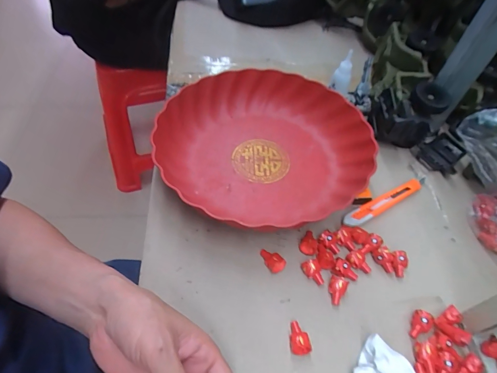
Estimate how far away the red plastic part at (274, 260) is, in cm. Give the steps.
Opposite edges: (262, 249), (281, 271)
Physical size across the view ≈ 2.9 cm
Apparent size = √((281 − 262)² + (271 − 249)²) = 29 px
Focal length ≈ 320 px
Depth = focal length × physical size ÷ apparent size = 320 × 2.9 ÷ 29 = 32.0 cm
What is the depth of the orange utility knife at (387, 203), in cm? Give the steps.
Opposite edges: (343, 223), (423, 178)
Physical size across the view ≈ 10.6 cm
Apparent size = √((423 − 343)² + (223 − 178)²) = 92 px
Depth = focal length × physical size ÷ apparent size = 320 × 10.6 ÷ 92 = 36.9 cm
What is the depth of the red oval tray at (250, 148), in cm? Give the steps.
Opposite edges: (152, 148), (378, 148)
Physical size across the view ≈ 27.1 cm
Apparent size = 378 − 152 = 226 px
Depth = focal length × physical size ÷ apparent size = 320 × 27.1 ÷ 226 = 38.4 cm
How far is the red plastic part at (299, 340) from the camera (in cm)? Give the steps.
Opposite edges: (296, 320), (300, 355)
Physical size across the view ≈ 3.1 cm
Apparent size = √((300 − 296)² + (355 − 320)²) = 35 px
Depth = focal length × physical size ÷ apparent size = 320 × 3.1 ÷ 35 = 28.3 cm
